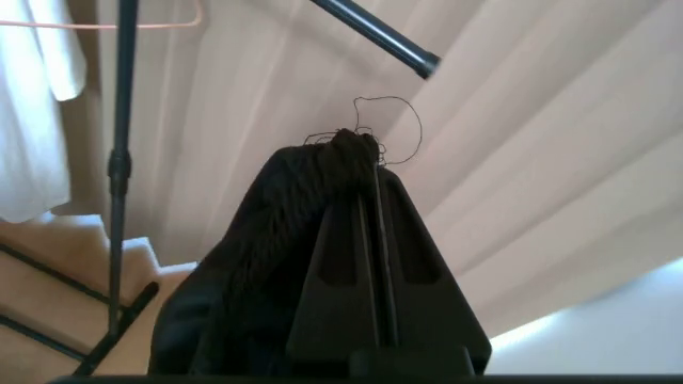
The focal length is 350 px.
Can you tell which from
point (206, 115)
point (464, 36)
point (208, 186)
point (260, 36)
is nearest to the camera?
point (464, 36)

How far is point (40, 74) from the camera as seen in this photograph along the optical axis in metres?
0.639

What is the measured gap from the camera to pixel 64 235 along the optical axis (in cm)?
115.8

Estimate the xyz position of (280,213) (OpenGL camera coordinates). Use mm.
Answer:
(-18, -8, -110)

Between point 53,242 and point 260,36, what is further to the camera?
point 53,242

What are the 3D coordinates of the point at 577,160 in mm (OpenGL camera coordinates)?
(436, 48, -621)

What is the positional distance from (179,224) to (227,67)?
589 mm

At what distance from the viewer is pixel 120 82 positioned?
0.416 meters

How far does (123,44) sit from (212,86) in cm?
36.4

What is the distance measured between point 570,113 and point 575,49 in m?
0.105

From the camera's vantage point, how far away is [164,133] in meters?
0.872

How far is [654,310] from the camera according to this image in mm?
700

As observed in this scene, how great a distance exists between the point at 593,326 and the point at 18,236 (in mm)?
1635

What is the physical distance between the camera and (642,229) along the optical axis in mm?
693

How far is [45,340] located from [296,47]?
3.450 feet

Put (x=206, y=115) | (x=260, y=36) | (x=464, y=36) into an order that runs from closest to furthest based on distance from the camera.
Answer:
(x=464, y=36) < (x=260, y=36) < (x=206, y=115)

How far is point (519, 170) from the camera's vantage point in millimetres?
664

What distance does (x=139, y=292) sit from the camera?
114.3 centimetres

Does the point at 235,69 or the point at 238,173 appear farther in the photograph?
the point at 238,173

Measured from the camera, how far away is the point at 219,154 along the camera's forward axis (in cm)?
86.6

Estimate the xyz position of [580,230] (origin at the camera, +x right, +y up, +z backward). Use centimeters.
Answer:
(51.3, -9.2, -72.3)

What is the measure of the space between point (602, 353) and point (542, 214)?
0.337m

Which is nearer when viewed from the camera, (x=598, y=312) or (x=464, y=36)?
(x=464, y=36)
